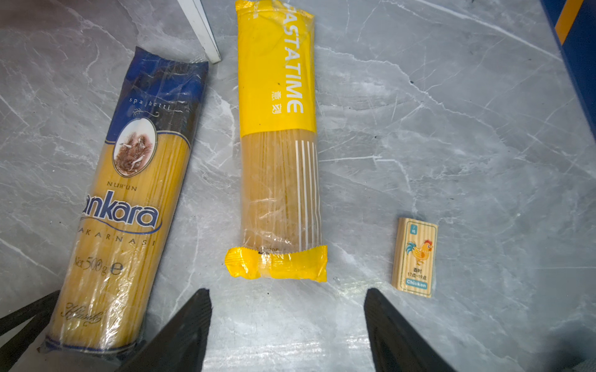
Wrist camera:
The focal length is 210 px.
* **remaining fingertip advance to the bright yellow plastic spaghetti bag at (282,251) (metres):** 0.064
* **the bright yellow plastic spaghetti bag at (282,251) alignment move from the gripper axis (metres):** left: 0.005 / down: 0.036
